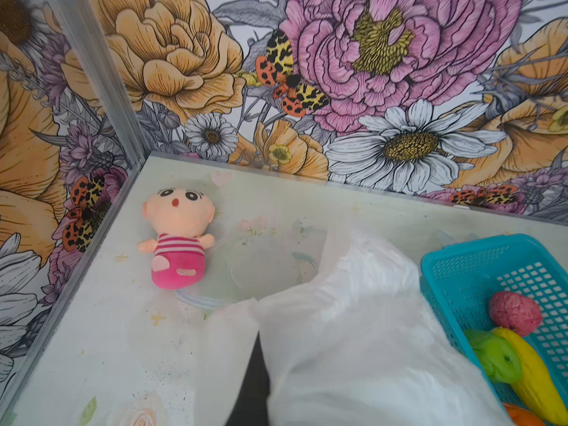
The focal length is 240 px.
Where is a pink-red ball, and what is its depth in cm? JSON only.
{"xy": [515, 312], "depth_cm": 42.6}
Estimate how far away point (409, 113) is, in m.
0.468
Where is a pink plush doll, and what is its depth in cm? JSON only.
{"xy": [175, 240], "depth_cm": 41.6}
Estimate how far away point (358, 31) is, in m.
0.374
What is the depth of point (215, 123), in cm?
54.2
